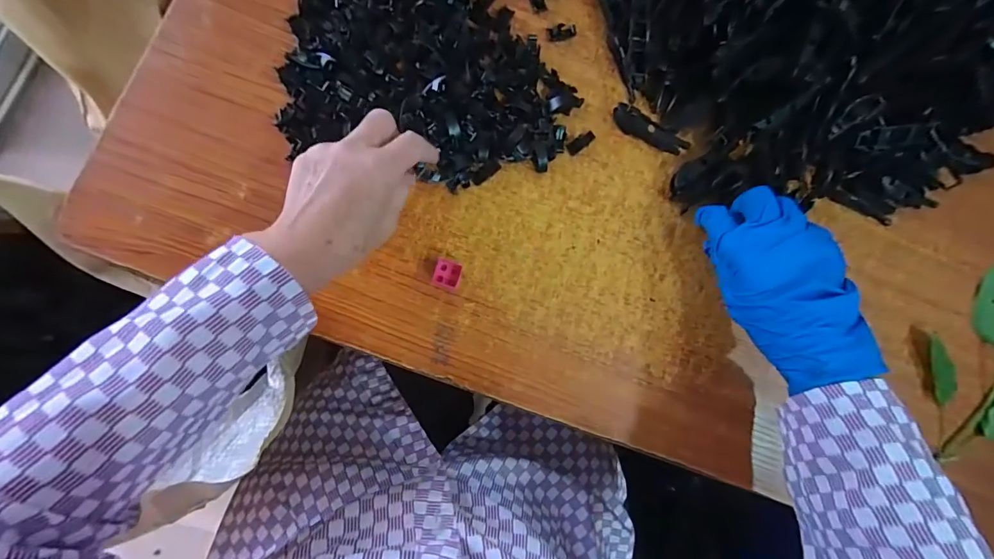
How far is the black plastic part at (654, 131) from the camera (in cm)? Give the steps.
Opposite edges: (613, 108), (681, 152)
Physical size ≈ 7.4 cm
Apparent size = sqrt((681 - 613)^2 + (152 - 108)^2) = 81 px
Focal length ≈ 430 px
Depth = focal length * physical size / apparent size = 430 * 7.4 / 81 = 39.3 cm
